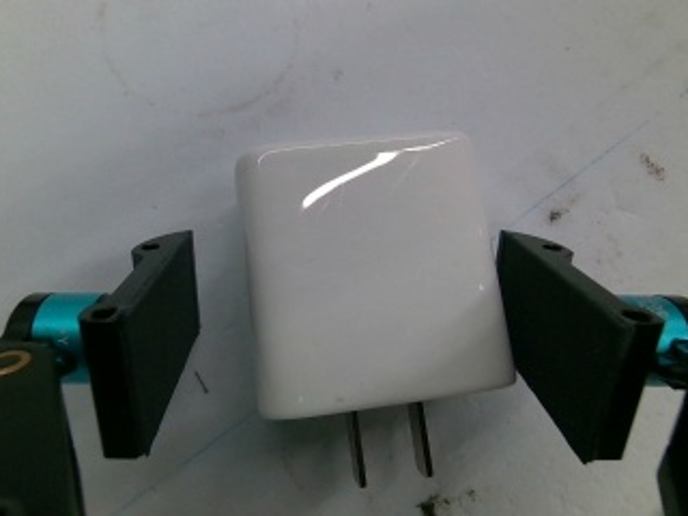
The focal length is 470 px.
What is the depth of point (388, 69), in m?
0.12
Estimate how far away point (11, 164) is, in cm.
10.6
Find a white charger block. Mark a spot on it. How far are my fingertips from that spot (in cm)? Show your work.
Where the fingertips would meet: pixel (343, 288), depth ≈ 11.4 cm
White charger block: pixel (381, 321), depth ≈ 8.2 cm
Forward = object depth − fingertip depth = 8.2 − 11.4 = -3.2 cm
Right of the fingertips ≈ 0.4 cm
Down from the fingertips ≈ 0.4 cm
Distance = √(forward² + right² + down²) = √((-3.2)² + 0.4² + 0.4²) = 3.2 cm
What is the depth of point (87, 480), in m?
0.10
